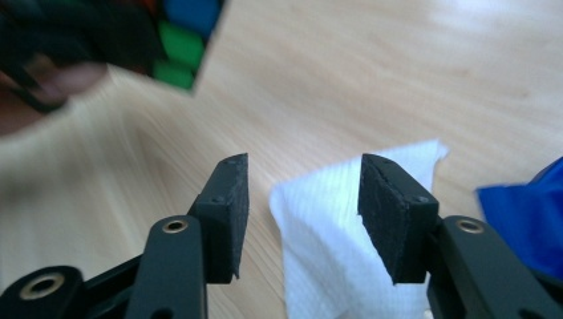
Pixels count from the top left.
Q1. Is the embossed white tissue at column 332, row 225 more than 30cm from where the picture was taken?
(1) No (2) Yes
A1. (1) No

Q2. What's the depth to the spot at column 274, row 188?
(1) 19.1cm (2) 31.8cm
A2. (1) 19.1cm

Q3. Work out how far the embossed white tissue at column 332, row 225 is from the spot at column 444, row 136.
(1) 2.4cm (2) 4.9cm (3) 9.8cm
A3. (3) 9.8cm

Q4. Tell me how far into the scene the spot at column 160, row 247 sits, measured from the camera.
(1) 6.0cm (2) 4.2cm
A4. (1) 6.0cm

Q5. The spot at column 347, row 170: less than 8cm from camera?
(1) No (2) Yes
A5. (1) No

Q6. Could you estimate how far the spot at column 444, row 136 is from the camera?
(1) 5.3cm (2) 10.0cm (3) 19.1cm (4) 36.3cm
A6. (3) 19.1cm

